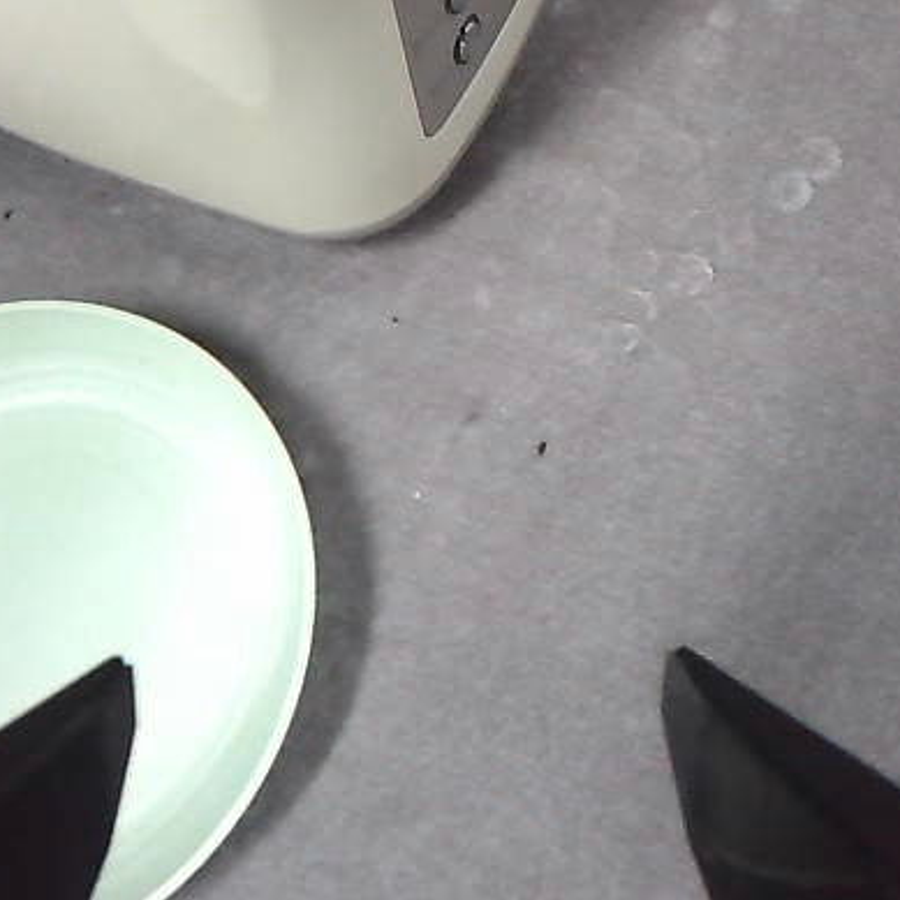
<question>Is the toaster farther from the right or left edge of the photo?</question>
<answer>right</answer>
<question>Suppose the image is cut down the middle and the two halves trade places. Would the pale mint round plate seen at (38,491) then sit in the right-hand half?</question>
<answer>yes</answer>
